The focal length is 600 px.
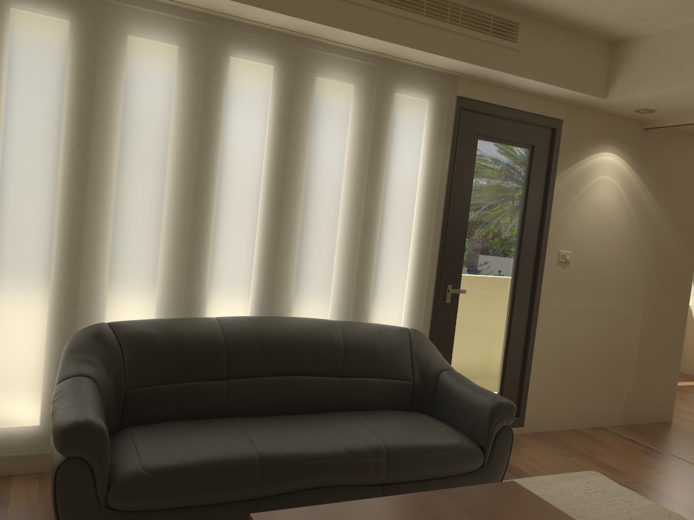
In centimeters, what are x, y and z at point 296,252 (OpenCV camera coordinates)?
(-31, -4, 374)

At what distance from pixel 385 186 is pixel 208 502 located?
223 centimetres

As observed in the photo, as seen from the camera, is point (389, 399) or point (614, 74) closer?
point (389, 399)

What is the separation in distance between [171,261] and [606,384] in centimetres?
379

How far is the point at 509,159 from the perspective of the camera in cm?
449

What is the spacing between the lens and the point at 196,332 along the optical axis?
10.4 feet

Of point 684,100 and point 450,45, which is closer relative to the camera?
point 450,45

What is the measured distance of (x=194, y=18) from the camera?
10.9 feet

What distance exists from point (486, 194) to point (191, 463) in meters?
2.86

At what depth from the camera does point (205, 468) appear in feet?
8.39

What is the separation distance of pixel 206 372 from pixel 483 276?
2271 millimetres

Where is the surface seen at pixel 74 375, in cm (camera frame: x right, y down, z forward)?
(-127, 54, 280)

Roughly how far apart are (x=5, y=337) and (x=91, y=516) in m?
1.20

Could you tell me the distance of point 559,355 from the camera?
485cm

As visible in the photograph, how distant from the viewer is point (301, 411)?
3.37 meters

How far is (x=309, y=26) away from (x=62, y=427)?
7.95 ft

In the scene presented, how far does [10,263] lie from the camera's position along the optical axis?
3.06 metres

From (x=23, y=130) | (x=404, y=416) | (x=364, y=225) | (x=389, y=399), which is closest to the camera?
(x=23, y=130)

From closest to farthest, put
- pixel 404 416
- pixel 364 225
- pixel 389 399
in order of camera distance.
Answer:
pixel 404 416 < pixel 389 399 < pixel 364 225

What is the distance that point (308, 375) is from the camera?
3.40m

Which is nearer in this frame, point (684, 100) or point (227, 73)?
point (227, 73)

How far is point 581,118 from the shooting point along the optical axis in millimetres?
4683

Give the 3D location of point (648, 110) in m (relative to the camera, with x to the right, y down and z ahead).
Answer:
(2.26, -1.13, 4.52)
